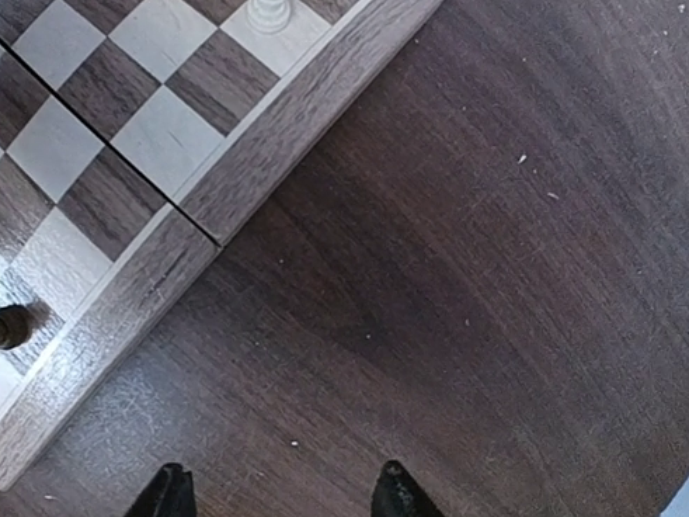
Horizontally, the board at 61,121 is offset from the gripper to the left.
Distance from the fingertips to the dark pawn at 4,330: 0.110 m.
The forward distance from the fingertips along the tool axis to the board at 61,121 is 0.100 m.
